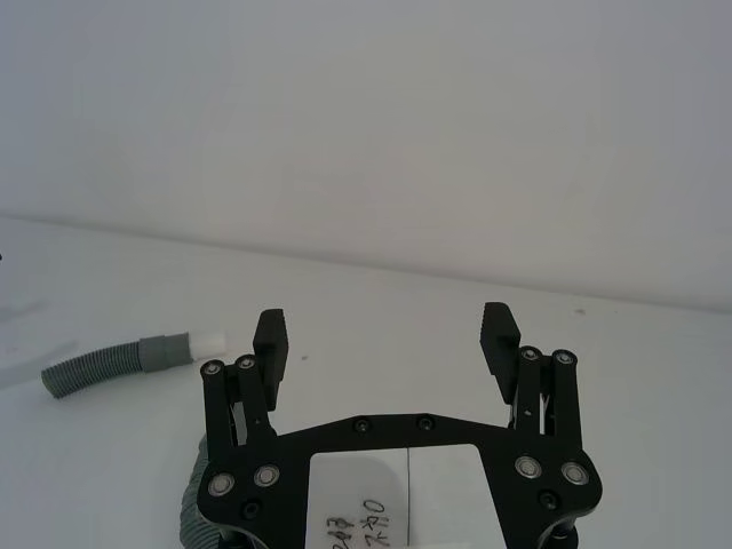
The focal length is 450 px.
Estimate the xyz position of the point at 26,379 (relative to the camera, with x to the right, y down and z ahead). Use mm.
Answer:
(-265, 81, 346)

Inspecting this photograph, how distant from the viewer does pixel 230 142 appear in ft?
1.64

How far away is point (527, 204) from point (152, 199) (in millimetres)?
449

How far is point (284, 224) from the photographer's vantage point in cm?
53.7

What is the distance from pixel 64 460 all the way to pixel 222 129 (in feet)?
1.15

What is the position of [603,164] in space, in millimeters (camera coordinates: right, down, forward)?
(225, -106, 427)

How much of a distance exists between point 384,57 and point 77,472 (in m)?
0.40

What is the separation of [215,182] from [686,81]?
1.584 ft

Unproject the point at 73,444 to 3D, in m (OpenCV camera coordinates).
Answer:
(-0.197, 0.114, 0.297)

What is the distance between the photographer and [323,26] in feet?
1.35

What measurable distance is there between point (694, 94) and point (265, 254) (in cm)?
45.1

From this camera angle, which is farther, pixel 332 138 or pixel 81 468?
pixel 332 138

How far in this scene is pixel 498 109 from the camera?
1.349 feet

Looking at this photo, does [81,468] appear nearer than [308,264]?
Yes

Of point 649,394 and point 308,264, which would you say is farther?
point 308,264

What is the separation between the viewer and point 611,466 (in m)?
0.31

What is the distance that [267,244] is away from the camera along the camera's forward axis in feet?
1.83

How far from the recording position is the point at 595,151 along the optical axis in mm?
421

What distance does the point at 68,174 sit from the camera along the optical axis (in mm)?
557

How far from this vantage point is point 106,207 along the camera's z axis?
0.57m

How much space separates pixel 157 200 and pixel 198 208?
57 millimetres
